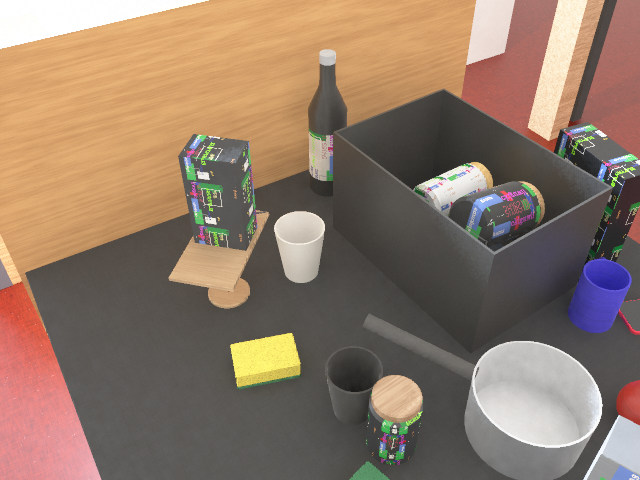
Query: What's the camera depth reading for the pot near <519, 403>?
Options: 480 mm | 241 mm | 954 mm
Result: 954 mm
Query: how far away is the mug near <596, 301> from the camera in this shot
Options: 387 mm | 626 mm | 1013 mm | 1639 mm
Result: 1013 mm
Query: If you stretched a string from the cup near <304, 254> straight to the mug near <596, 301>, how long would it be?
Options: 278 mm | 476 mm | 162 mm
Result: 476 mm
